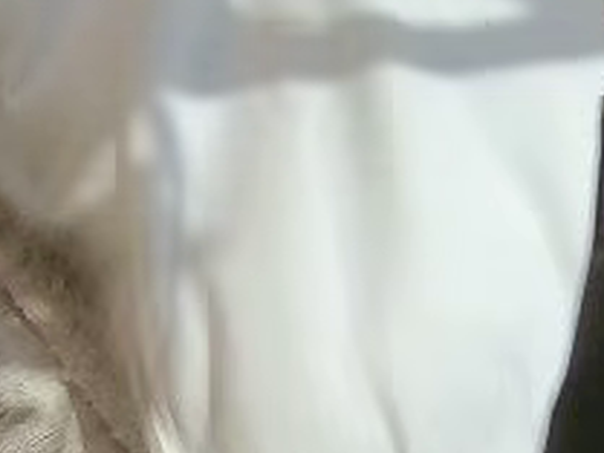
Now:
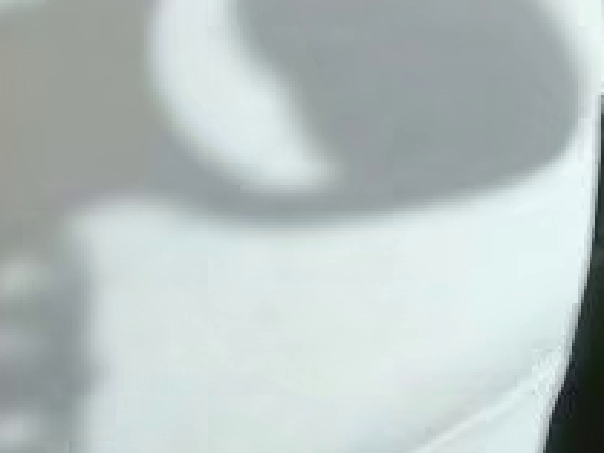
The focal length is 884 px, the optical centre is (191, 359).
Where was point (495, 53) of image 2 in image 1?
out of view
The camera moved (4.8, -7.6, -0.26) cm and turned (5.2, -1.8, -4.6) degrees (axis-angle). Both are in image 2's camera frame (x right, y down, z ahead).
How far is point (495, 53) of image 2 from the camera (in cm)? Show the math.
Match in image 1: out of view, so can't triangulate
Depth ≈ 26.9 cm
